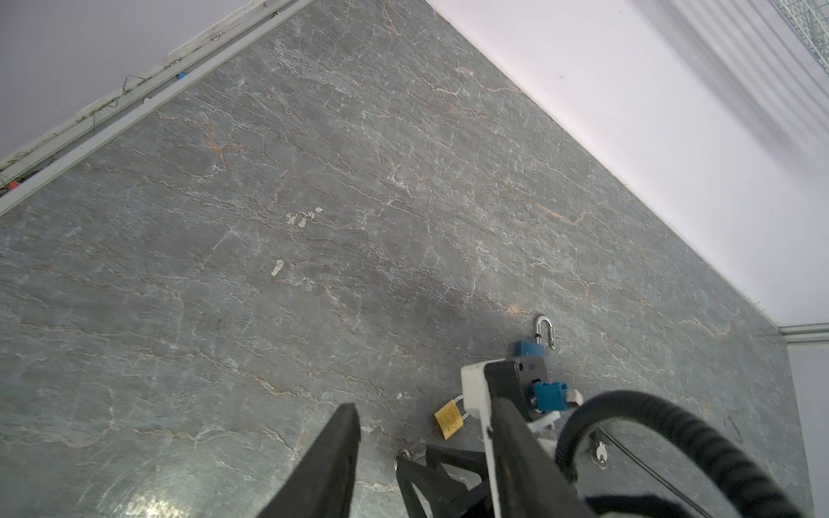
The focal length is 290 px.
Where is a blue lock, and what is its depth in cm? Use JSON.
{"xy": [551, 393], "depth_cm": 17.9}
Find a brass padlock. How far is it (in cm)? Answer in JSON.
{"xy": [447, 416], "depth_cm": 28.2}
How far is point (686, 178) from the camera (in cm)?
54.3
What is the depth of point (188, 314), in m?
0.234
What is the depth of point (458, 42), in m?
0.486
